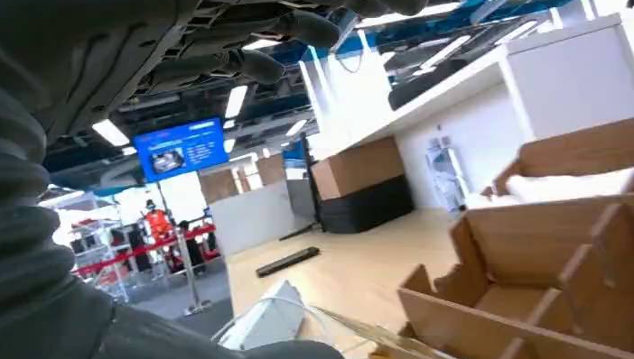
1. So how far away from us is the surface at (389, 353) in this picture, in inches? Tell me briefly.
Roughly 8.3 inches.
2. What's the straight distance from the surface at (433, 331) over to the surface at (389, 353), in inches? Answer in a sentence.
My estimate is 1.1 inches.
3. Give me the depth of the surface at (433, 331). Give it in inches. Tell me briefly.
Around 8.0 inches.
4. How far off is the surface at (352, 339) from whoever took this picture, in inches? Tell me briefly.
Roughly 14.9 inches from the viewpoint.
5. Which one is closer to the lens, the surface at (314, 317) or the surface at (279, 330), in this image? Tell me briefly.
The surface at (279, 330), I think.
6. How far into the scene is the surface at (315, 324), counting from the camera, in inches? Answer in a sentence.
The camera is 17.8 inches from the surface at (315, 324).
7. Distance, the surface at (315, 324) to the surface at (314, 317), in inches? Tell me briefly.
Around 0.8 inches.
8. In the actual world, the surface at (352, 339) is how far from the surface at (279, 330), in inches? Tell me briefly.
Close to 2.9 inches.
